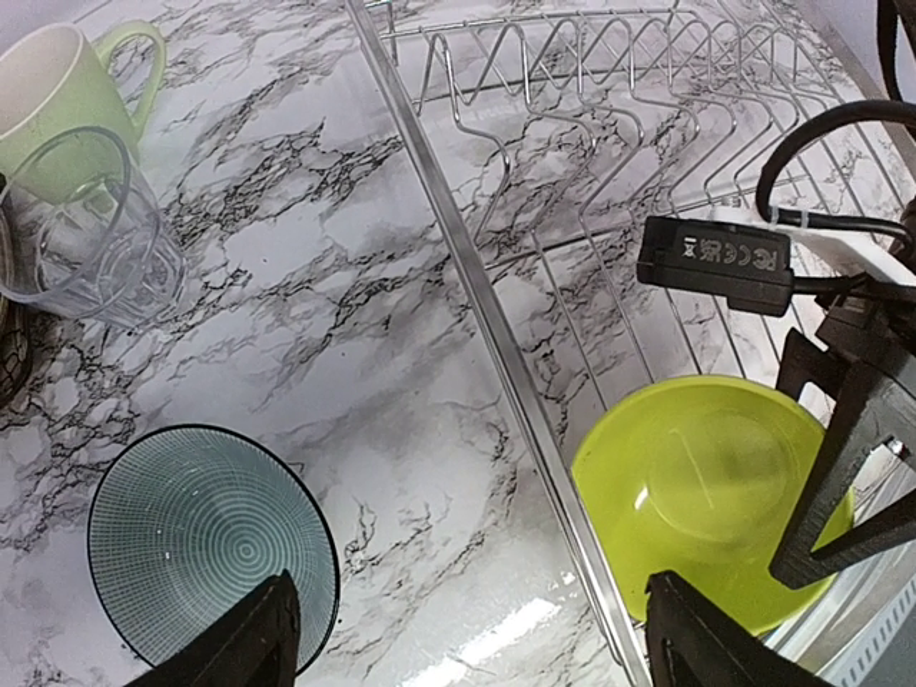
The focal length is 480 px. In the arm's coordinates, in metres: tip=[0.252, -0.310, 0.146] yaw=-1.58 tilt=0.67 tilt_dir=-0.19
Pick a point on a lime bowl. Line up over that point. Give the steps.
Lime bowl: at (692, 471)
Going straight down, the gripper lands at: (433, 528)
Error right in the image ≈ 0.106 m
Error up in the image ≈ 0.023 m
Image right, in the arm's axes = (cos(yaw), sin(yaw)) = (cos(-1.58), sin(-1.58)) = (-0.009, -1.000)
Image up, in the arm's axes = (-sin(yaw), cos(yaw)) = (1.000, -0.009)
Move = error right × image right + error up × image up = 0.106 × (-0.009, -1.000) + 0.023 × (1.000, -0.009) = (0.022, -0.106) m
New position = tip + move = (0.252, -0.310) + (0.022, -0.106) = (0.274, -0.416) m
Length of the move = √(0.022² + (-0.106)²) = 0.108 m
Lined up before moving (within 0.02 m)? 0.108 ≥ 0.02, so no
